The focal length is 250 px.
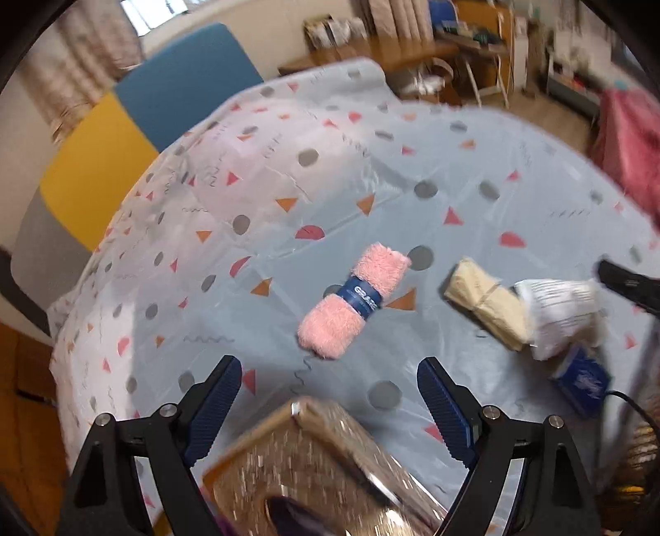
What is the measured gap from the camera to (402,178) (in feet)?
1.008

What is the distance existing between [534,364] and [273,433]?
0.814 feet

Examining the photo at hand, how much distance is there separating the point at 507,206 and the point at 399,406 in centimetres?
28.1

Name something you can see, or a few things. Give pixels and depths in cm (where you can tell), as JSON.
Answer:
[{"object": "white soft packet", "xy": [557, 318]}, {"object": "blue tissue pack", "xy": [582, 379]}, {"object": "spotted tablecloth", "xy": [474, 206], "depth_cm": 27.2}, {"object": "cream folded cloth", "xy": [487, 305], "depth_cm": 20.6}, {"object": "glittery gold box", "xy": [325, 466], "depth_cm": 12.1}, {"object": "rolled pink towel", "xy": [355, 301], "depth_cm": 22.7}]

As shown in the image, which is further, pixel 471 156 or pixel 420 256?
pixel 471 156

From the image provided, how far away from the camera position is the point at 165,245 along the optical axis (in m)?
0.431

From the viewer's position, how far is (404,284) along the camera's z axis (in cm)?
26.1

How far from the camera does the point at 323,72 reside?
1.465 feet

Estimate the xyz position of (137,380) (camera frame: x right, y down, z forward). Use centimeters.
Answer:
(-31.1, 15.1, 30.7)

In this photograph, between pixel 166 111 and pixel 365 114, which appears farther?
pixel 166 111

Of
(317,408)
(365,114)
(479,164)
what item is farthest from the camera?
(365,114)

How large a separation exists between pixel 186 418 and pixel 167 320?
347 mm

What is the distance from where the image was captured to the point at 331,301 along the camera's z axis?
0.229 meters

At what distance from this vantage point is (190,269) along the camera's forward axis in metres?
0.373

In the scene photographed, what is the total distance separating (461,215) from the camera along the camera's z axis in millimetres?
272

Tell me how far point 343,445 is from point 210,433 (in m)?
0.088

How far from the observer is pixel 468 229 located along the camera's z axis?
10.35 inches

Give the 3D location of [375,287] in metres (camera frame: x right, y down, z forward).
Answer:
(0.045, -0.001, 0.232)
